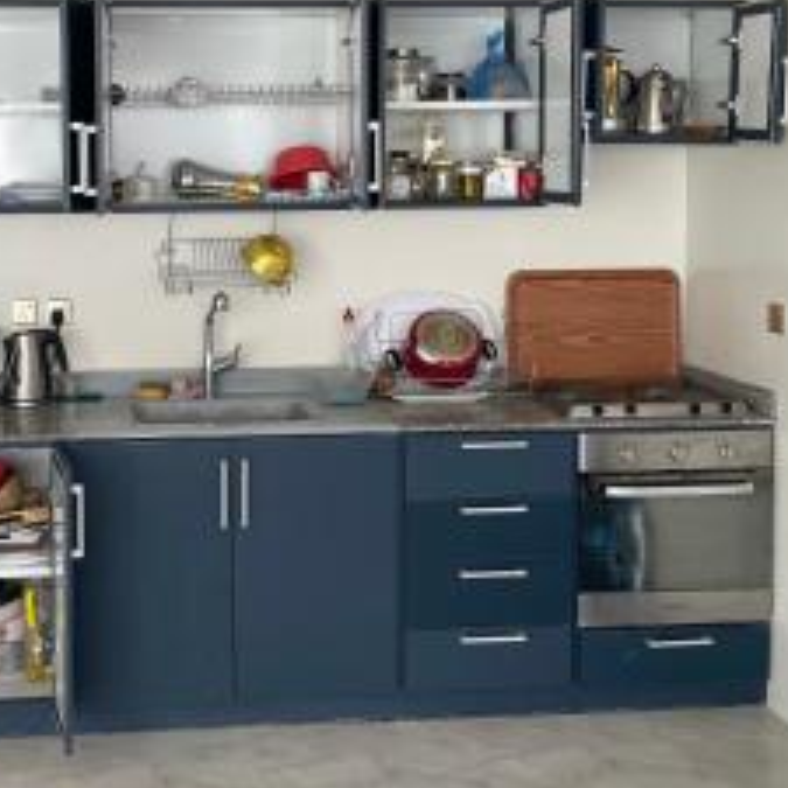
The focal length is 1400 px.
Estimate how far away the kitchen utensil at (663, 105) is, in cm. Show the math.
Endpoints: (659, 65), (659, 137)
Real span: about 21.1 cm
Span in pixels = 137 - 65 = 72 px
Depth = focal length * real span / span in pixels = 1400 * 21.1 / 72 = 410.3 cm
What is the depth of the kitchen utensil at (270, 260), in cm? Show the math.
Endpoints: (240, 260), (294, 260)
Real span: about 16.9 cm
Span in pixels = 294 - 240 = 54 px
Depth = focal length * real span / span in pixels = 1400 * 16.9 / 54 = 438.1 cm
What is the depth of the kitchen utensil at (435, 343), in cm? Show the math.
Endpoints: (389, 351), (494, 351)
Real span: about 33.5 cm
Span in pixels = 494 - 389 = 105 px
Depth = focal length * real span / span in pixels = 1400 * 33.5 / 105 = 446.7 cm
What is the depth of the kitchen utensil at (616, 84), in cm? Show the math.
Endpoints: (612, 47), (613, 132)
Real span: about 24.8 cm
Span in pixels = sqrt((613 - 612)^2 + (132 - 47)^2) = 85 px
Depth = focal length * real span / span in pixels = 1400 * 24.8 / 85 = 408.5 cm
